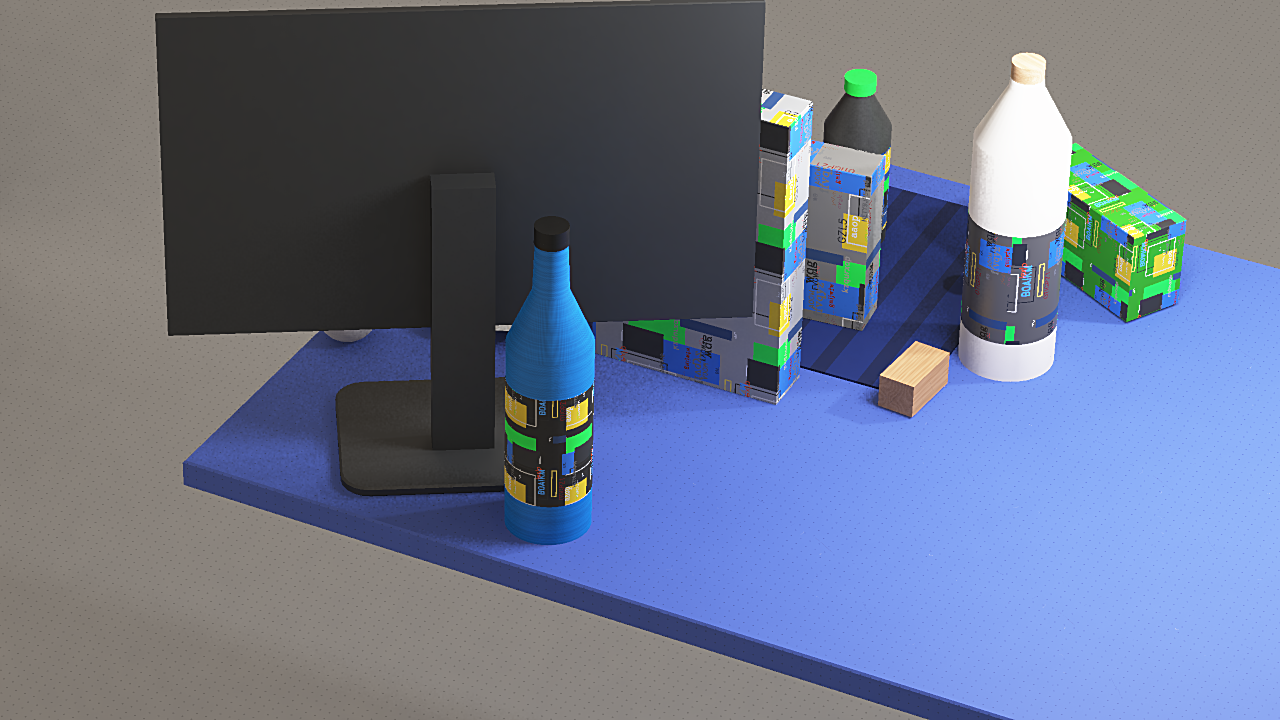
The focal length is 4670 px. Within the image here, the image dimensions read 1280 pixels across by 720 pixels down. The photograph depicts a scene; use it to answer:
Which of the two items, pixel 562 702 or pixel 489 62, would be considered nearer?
pixel 489 62

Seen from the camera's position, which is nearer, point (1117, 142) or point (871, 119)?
point (871, 119)

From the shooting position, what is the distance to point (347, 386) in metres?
4.216

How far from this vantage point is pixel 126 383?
5.842 meters

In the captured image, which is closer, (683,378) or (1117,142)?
(683,378)

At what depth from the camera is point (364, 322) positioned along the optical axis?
408.4 cm

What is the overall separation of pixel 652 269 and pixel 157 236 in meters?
2.151

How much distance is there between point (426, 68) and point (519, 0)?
2748mm

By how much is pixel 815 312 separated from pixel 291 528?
1406mm

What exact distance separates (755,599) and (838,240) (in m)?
0.445

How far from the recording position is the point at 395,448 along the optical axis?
413.5 centimetres

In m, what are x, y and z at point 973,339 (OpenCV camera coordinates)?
(0.304, -0.019, 4.257)

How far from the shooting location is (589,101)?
13.064 ft

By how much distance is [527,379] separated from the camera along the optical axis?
394.6 cm

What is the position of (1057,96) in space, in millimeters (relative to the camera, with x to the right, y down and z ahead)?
(580, -366, 6489)

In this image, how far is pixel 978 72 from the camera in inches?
257.50

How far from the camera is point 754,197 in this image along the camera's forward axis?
405.0 cm
